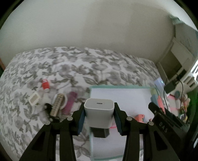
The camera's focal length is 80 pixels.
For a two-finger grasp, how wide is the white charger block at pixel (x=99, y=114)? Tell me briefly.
Maybe 38 millimeters.
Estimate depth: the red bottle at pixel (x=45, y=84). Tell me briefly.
I'd estimate 237 millimeters.
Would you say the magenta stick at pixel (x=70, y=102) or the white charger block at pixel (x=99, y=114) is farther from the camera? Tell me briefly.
The magenta stick is more distant.
